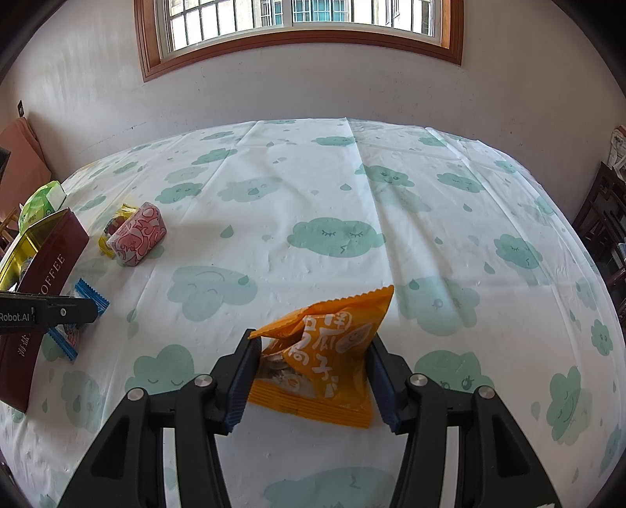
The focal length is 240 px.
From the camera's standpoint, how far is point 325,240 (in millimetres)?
179

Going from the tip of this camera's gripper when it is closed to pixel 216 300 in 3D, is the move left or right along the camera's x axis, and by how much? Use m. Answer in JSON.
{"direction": "left", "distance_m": 0.061}

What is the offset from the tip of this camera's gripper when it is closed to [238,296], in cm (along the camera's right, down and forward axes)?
(-4.6, -2.0, 2.0)

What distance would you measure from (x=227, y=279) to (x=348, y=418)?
115 mm

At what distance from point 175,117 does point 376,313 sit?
4.500 ft

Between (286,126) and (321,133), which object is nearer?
(321,133)

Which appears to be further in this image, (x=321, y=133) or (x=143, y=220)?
(x=321, y=133)

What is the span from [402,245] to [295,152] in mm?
199

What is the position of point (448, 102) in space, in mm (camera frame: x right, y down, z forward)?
(644, -771, 760)

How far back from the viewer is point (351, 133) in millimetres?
341

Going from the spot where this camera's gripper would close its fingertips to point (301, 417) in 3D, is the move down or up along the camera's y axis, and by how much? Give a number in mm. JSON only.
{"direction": "down", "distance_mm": 35}

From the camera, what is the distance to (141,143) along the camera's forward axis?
1.021m

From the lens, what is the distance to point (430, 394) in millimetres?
66

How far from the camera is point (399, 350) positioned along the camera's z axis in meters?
0.122

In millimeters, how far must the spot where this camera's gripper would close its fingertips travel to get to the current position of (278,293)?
36

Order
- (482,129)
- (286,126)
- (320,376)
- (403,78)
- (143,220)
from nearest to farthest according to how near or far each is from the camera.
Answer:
(320,376) < (143,220) < (286,126) < (403,78) < (482,129)

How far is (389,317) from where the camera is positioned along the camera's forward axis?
0.135 m

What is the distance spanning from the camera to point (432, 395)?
2.56 inches

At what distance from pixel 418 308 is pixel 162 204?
270 millimetres

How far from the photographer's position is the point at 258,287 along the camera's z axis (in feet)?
0.503

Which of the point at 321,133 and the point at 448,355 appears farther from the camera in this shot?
the point at 321,133

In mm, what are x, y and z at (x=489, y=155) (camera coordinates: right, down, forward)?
(351, -222, 327)

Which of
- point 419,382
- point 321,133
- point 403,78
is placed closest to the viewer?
point 419,382

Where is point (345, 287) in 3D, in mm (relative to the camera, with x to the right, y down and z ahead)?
(24, 11, 151)

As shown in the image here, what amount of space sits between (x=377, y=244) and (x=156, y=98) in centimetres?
139.5

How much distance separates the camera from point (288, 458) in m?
0.088
